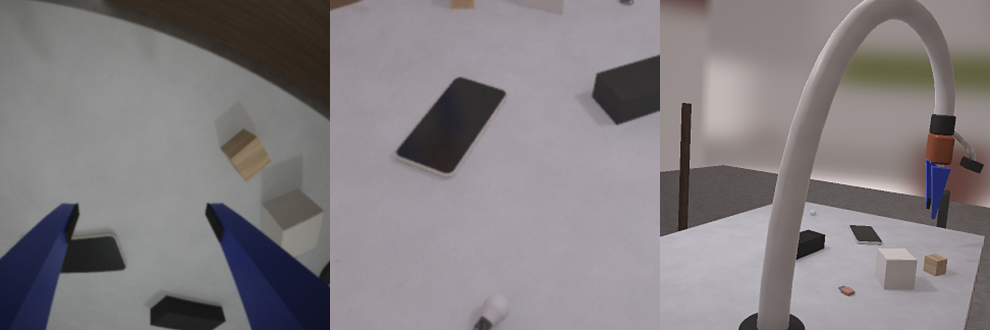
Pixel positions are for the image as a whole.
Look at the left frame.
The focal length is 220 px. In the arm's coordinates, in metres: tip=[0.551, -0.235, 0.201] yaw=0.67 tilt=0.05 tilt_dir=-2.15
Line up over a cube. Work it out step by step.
Cube: at (292, 221)
Spot straight below the gripper: (143, 153)
Gap right in the image ≈ 0.164 m
Gap up in the image ≈ -0.060 m
Image right, in the arm's axes = (cos(yaw), sin(yaw)) = (cos(0.67), sin(0.67)) = (0.784, 0.621)
Image up, in the arm's axes = (-sin(yaw), cos(yaw)) = (-0.621, 0.784)
Move = gap right × image right + gap up × image up = 0.164 × (0.784, 0.621) + (-0.060) × (-0.621, 0.784) = (0.166, 0.055) m
Target = tip + move = (0.551, -0.235) + (0.166, 0.055) = (0.717, -0.180) m
Distance to move = √(0.166² + 0.055²) = 0.175 m
Already lined up (within 0.02 m)? 0.175 ≥ 0.02, so no
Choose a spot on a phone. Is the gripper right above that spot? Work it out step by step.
Phone: at (94, 254)
Spot straight below the gripper: (143, 153)
Gap right in the image ≈ -0.059 m
Gap up in the image ≈ -0.138 m
Image right, in the arm's axes = (cos(yaw), sin(yaw)) = (cos(0.67), sin(0.67)) = (0.784, 0.621)
Image up, in the arm's axes = (-sin(yaw), cos(yaw)) = (-0.621, 0.784)
Move = gap right × image right + gap up × image up = -0.059 × (0.784, 0.621) + (-0.138) × (-0.621, 0.784) = (0.039, -0.145) m
Target = tip + move = (0.551, -0.235) + (0.039, -0.145) = (0.590, -0.380) m
Distance to move = √(0.039² + (-0.145)²) = 0.150 m
Lined up (within 0.02 m)? 0.150 ≥ 0.02, so no
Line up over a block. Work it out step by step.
Block: at (246, 154)
Spot straight below the gripper: (143, 153)
Gap right in the image ≈ 0.096 m
Gap up in the image ≈ 0.011 m
Image right, in the arm's axes = (cos(yaw), sin(yaw)) = (cos(0.67), sin(0.67)) = (0.784, 0.621)
Image up, in the arm's axes = (-sin(yaw), cos(yaw)) = (-0.621, 0.784)
Move = gap right × image right + gap up × image up = 0.096 × (0.784, 0.621) + 0.011 × (-0.621, 0.784) = (0.068, 0.068) m
Target = tip + move = (0.551, -0.235) + (0.068, 0.068) = (0.619, -0.167) m
Distance to move = √(0.068² + 0.068²) = 0.096 m
Already lined up (within 0.02 m)? 0.096 ≥ 0.02, so no
